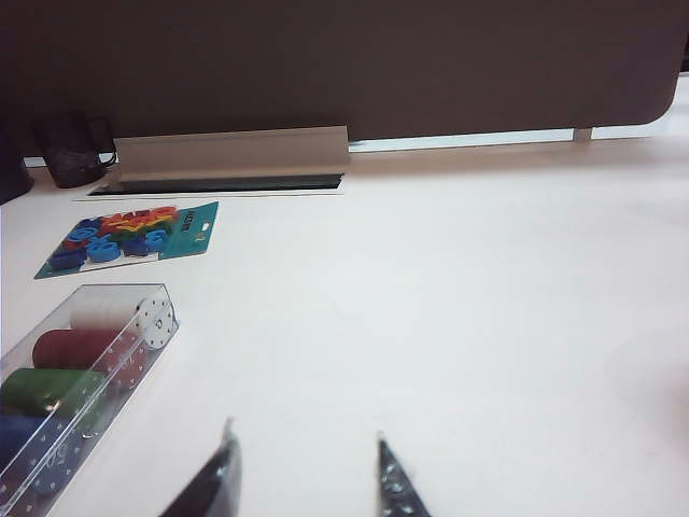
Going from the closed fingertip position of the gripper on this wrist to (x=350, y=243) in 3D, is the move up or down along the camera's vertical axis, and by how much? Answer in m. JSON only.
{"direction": "up", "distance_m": 0.050}

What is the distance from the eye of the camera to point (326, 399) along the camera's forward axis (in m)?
0.319

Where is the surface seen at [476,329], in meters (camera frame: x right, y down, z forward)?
(0.093, 0.053, 0.361)

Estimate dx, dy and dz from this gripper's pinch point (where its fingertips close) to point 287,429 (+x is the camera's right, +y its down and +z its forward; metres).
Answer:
(-0.030, 0.068, 0.205)

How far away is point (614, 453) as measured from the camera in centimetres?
26.2

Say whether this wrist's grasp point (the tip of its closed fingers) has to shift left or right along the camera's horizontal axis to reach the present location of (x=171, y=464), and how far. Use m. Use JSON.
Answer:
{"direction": "left", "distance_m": 0.096}

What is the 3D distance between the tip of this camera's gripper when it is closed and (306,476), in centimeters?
19.5

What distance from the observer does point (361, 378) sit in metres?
0.331

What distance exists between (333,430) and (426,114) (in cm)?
50.3

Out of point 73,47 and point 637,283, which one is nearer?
point 637,283

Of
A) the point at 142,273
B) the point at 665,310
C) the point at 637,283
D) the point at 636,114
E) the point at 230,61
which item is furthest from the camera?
the point at 230,61

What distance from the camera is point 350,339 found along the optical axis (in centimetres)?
36.7

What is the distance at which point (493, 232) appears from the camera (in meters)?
0.482

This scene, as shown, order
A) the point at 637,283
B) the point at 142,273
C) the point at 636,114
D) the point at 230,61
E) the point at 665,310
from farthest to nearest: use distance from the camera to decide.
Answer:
1. the point at 230,61
2. the point at 636,114
3. the point at 142,273
4. the point at 637,283
5. the point at 665,310

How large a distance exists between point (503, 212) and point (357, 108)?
28.3 cm

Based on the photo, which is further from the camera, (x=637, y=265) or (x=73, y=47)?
(x=73, y=47)

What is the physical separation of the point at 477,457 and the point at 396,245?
0.808 feet

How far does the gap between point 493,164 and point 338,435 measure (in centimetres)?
45.6

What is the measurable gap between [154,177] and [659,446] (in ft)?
2.314

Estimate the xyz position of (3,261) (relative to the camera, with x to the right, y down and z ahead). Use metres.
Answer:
(-0.390, 0.005, 0.551)

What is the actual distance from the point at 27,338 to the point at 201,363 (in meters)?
0.119

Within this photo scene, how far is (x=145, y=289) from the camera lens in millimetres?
383

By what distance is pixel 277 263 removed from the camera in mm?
478

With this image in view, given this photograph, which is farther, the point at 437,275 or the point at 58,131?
the point at 58,131

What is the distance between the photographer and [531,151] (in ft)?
2.169

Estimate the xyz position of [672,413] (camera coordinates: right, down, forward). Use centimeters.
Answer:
(18.3, 8.9, 28.0)

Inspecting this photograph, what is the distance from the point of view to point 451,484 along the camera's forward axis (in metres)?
0.257
